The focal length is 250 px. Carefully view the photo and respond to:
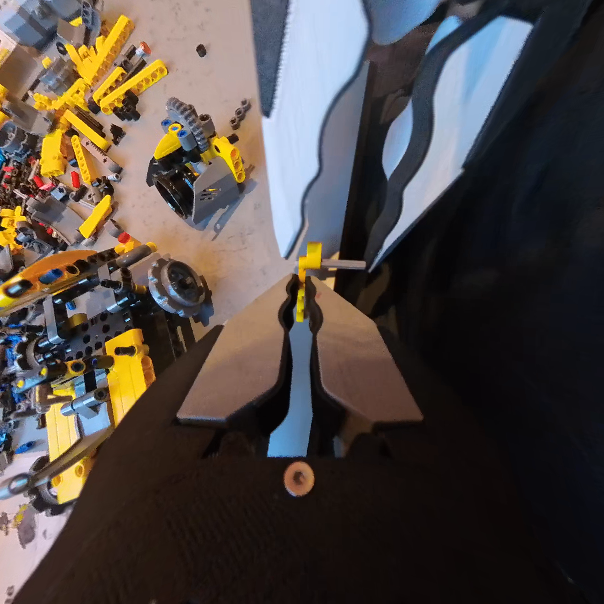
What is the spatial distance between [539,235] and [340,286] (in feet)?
0.302

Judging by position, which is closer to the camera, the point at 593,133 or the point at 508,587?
the point at 508,587

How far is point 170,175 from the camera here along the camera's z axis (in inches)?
6.36

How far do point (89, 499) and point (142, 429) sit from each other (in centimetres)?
1.4

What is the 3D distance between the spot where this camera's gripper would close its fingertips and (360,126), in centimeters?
10.8

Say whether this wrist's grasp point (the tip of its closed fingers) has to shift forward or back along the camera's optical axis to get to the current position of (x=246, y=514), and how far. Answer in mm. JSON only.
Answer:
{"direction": "back", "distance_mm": 107}

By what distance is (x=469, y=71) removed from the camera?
0.083m

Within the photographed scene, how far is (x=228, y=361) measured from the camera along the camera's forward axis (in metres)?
0.080

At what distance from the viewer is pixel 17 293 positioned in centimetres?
11.1

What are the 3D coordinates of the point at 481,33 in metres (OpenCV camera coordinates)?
(0.055, -0.082, 0.078)

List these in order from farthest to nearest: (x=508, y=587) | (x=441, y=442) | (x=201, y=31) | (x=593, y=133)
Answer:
(x=201, y=31) → (x=593, y=133) → (x=441, y=442) → (x=508, y=587)

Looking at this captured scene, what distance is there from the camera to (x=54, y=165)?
0.765ft

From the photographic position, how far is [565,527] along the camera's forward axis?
92 millimetres

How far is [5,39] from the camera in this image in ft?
1.000

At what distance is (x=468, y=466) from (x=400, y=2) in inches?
5.70

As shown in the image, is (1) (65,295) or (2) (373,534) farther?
(1) (65,295)

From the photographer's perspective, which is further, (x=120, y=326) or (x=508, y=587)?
(x=120, y=326)

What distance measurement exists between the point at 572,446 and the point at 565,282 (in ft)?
0.183

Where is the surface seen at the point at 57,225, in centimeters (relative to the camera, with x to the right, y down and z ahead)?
(-21.6, -6.7, 22.4)

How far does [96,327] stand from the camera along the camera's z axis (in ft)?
0.522

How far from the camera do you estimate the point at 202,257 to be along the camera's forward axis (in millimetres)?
184

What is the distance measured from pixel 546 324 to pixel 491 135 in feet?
0.240

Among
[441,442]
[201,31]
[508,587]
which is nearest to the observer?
[508,587]

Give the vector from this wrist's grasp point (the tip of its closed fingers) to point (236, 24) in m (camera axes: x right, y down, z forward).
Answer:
(-0.053, -0.212, 0.055)

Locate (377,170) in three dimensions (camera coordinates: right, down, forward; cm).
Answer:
(4.9, -8.6, 16.5)

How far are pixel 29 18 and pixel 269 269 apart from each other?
379 millimetres

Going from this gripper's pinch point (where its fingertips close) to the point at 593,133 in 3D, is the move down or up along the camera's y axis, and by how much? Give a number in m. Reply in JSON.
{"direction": "up", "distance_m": 0.045}
